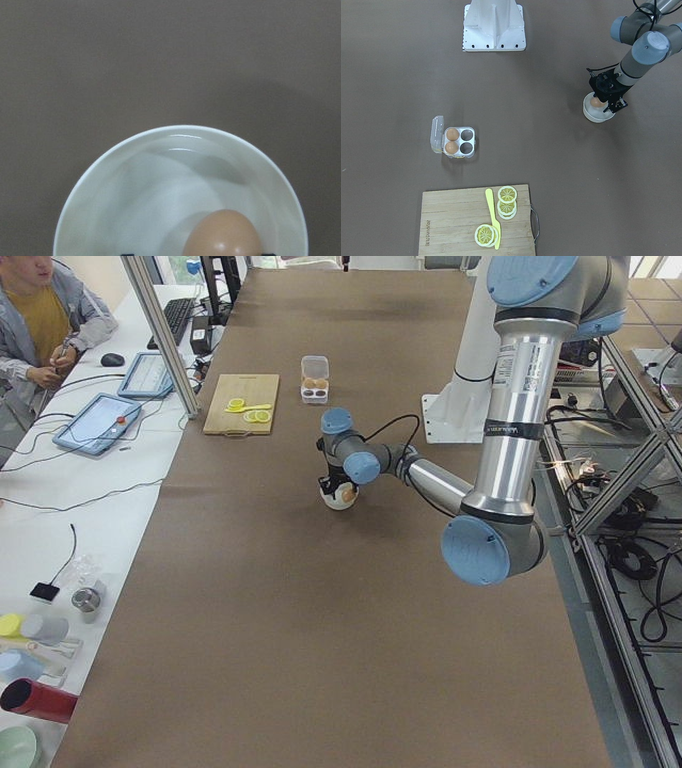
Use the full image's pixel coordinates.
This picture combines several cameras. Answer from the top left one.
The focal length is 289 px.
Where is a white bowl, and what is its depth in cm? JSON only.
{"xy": [102, 207], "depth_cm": 17.3}
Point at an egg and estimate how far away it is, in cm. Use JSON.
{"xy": [221, 234], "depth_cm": 14.6}
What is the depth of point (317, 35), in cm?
19.5
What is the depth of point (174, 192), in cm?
18.2
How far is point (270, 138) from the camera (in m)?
0.191
